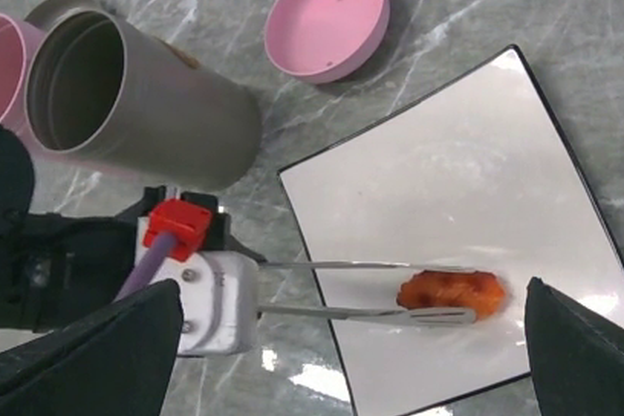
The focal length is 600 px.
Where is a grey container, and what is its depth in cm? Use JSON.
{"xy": [138, 109], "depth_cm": 41.4}
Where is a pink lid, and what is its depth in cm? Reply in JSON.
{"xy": [326, 17], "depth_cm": 51.9}
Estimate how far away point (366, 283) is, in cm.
46.0
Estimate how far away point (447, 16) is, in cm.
47.7
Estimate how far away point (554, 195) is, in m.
0.410
